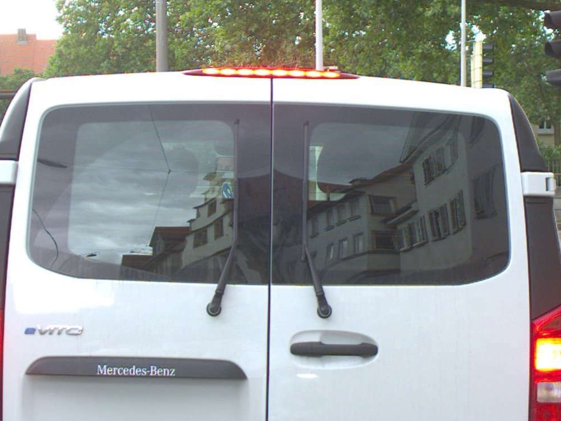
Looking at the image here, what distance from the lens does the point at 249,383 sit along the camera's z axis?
5413 mm

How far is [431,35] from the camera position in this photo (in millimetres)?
49575

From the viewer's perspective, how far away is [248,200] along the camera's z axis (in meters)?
5.36

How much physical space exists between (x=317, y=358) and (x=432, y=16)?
148 ft

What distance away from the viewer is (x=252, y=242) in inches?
217

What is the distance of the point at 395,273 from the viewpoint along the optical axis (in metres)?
5.51

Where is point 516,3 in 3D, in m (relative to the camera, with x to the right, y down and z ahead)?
(5.98, -5.19, 49.20)

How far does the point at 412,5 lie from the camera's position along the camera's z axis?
50443 mm

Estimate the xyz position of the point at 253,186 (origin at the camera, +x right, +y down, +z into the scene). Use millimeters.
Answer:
(-77, -69, 5510)

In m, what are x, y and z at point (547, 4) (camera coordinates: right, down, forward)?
(6.81, -5.22, 49.55)

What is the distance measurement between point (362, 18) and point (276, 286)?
144 ft

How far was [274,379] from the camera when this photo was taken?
5.46 metres

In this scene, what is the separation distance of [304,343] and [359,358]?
169 mm

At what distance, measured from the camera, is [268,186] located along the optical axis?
18.1 ft

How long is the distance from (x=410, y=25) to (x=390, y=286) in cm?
4766

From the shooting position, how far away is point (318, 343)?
5.44 meters

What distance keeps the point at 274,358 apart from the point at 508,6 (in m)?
53.0
